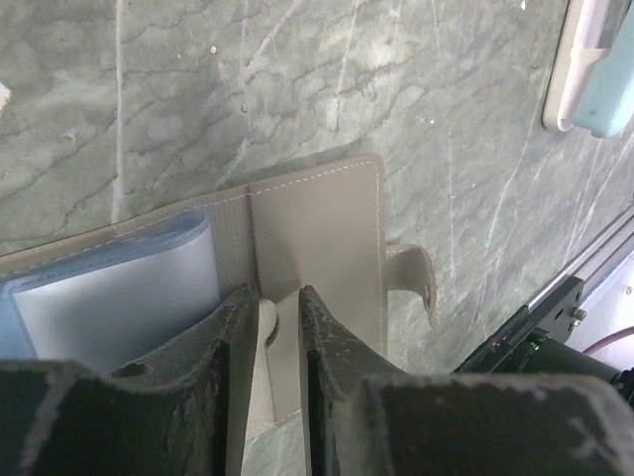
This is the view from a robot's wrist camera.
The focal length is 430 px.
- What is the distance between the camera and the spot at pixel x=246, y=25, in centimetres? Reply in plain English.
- The camera sees the spot at pixel x=246, y=25 at a depth of 12.1 centimetres.
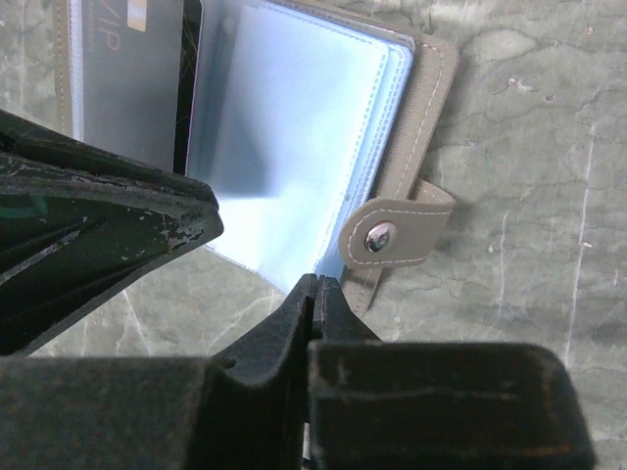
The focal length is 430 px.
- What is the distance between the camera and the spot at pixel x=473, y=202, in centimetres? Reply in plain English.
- The camera sees the spot at pixel x=473, y=202 at a depth of 13.7 centimetres.
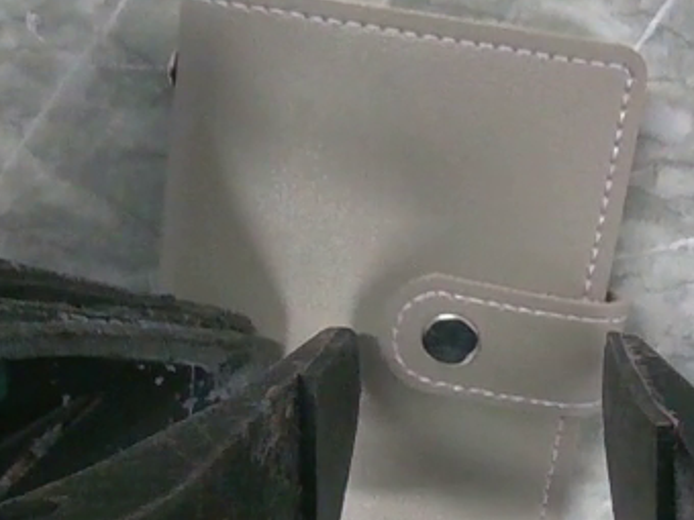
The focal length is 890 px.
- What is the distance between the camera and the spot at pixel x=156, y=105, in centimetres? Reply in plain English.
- The camera sees the spot at pixel x=156, y=105 at a depth of 16.8 centimetres.
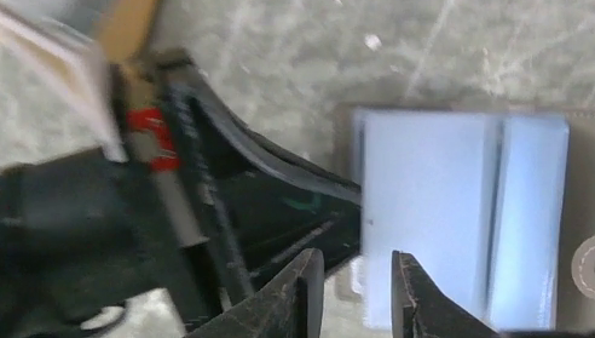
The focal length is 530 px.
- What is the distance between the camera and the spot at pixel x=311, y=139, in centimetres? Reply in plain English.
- The camera sees the spot at pixel x=311, y=139 at a depth of 28.0 centimetres.
